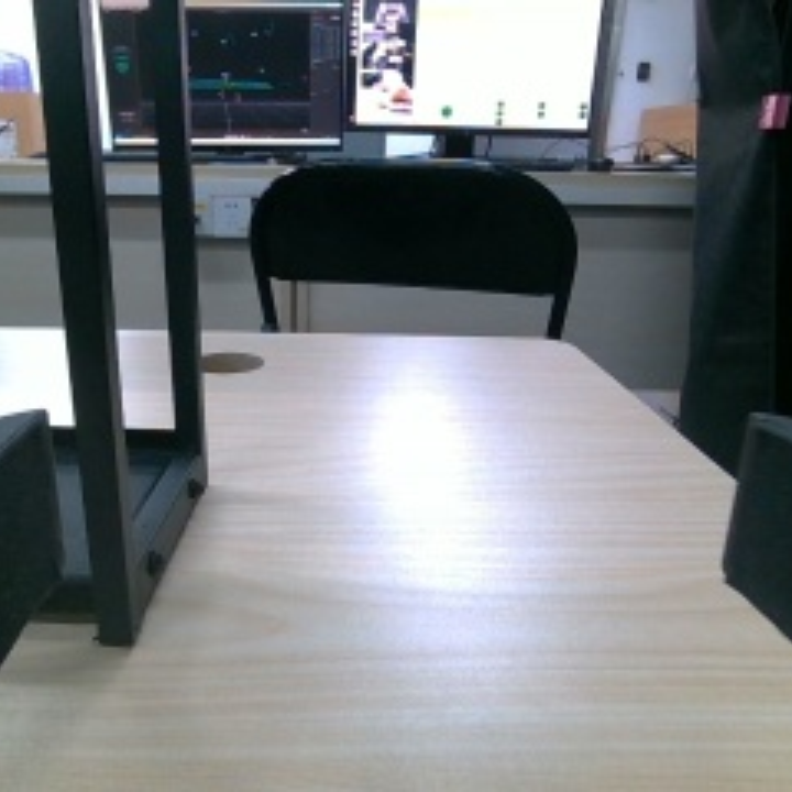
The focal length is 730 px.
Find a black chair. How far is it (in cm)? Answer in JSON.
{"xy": [414, 242], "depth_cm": 95.6}
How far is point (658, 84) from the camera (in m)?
4.141
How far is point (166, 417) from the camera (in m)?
0.378
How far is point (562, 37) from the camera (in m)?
1.650
